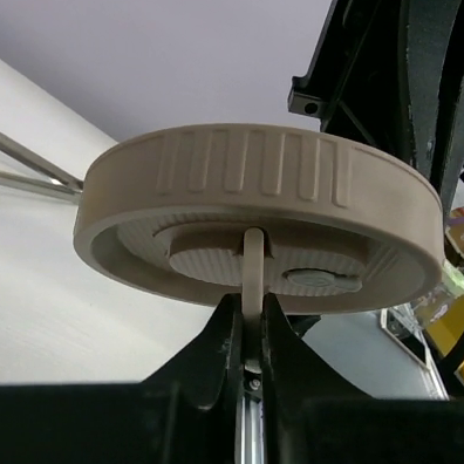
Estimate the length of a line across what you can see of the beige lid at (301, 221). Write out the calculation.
Actual span ≈ 10.3 cm
Opposite edges: (81, 199), (441, 235)
Span in the image = √((441 - 81)² + (235 - 199)²) = 362 px
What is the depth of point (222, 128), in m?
0.109
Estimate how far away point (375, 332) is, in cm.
93.6
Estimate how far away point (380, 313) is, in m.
1.011
